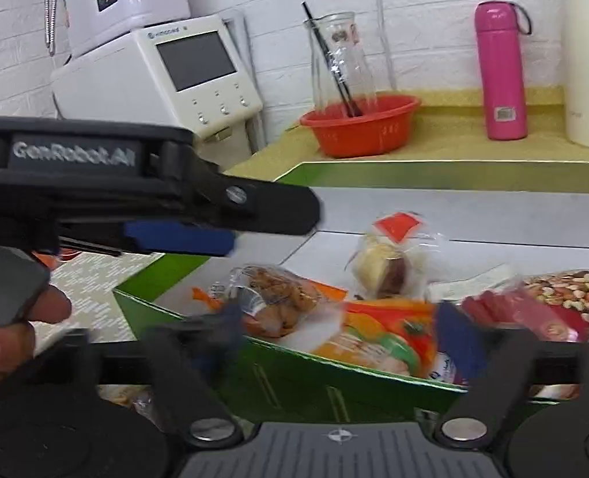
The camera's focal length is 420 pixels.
The point at (398, 299) is how far from the camera, in centimeters? Reply in plain English.

It's 25.0 cm away.

which is nearer, the point at (348, 270) or the point at (540, 2)
Reply in plain English.

The point at (348, 270).

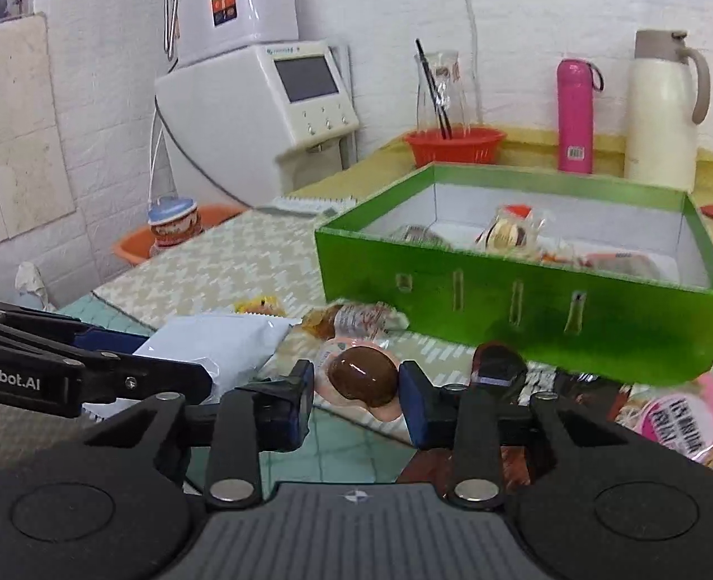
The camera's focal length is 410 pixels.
The point at (454, 177) is how far from the camera, in centimeters? Reply in plain English.

It's 43.0 cm away.

which is nearer, the point at (145, 81) or the point at (702, 294)
Reply in plain English.

The point at (702, 294).

